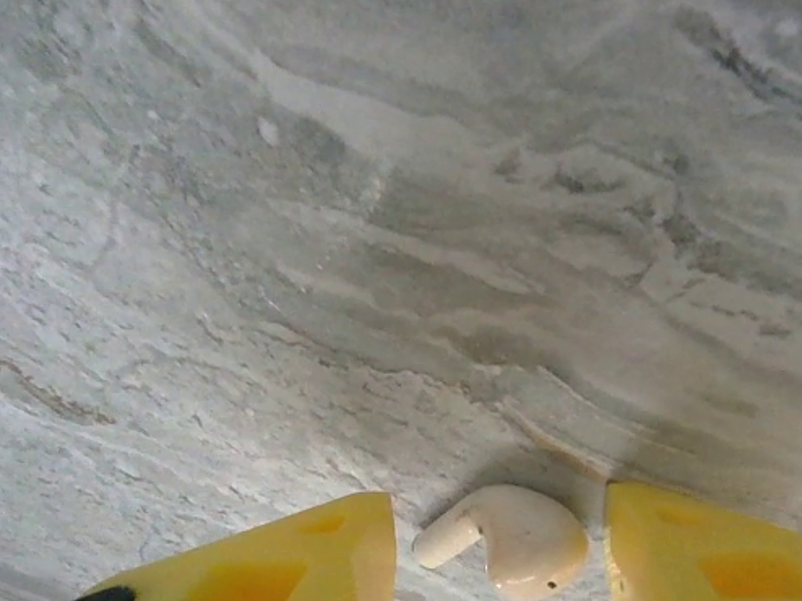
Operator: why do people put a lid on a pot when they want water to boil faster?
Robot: the lid traps heat and steam, so the water warms up quicker.
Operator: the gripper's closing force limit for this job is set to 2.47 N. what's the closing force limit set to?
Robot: the closing force limit is set to 2.47 N.
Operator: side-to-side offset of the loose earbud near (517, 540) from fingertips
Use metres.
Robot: Taken left-right from the claw, the loose earbud near (517, 540) is located 0.002m to the right.
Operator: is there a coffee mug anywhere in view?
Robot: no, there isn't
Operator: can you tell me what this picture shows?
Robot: a white earbud sits between two yellow gripper fingers over a grey, stone-patterned surface.
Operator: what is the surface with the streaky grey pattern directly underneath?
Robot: it's under the white earbud and the yellow gripper fingers.
